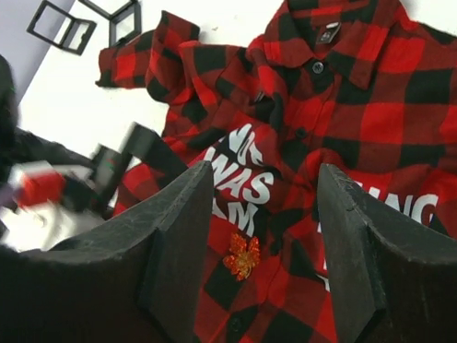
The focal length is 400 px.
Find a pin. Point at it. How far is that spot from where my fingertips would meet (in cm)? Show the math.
Where the fingertips would meet: pixel (264, 170), depth: about 14.9 cm
Pin: pixel (242, 255), depth: about 40.7 cm
Forward = object depth - fingertip depth = 40.7 - 14.9 = 25.8 cm
Right of the fingertips: about -2.7 cm
Down from the fingertips: about 11.9 cm
Distance = sqrt(forward^2 + right^2 + down^2) = sqrt(25.8^2 + (-2.7)^2 + 11.9^2) = 28.5 cm
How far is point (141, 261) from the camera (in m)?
0.07
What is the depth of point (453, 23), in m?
0.38
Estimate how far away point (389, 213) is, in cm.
9.3
